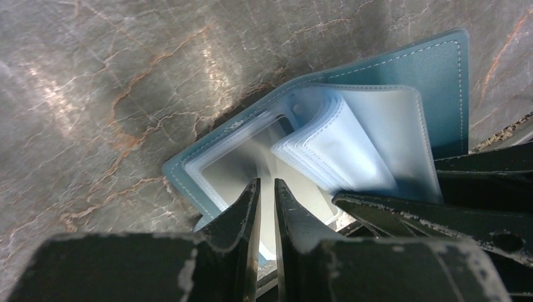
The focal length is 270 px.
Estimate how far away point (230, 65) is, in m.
0.138
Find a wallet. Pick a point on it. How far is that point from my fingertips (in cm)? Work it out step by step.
Where the fingertips would meet: pixel (267, 185), depth ≈ 14.9 cm
Wallet: pixel (349, 130), depth ≈ 11.9 cm
Ahead = object depth − fingertip depth = 11.9 − 14.9 = -3.0 cm
Right of the fingertips ≈ 3.6 cm
Down from the fingertips ≈ -2.8 cm
Straight-line distance = √(ahead² + right² + down²) = √((-3.0)² + 3.6² + (-2.8)²) = 5.5 cm
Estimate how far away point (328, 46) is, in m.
0.159
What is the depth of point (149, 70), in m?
0.122
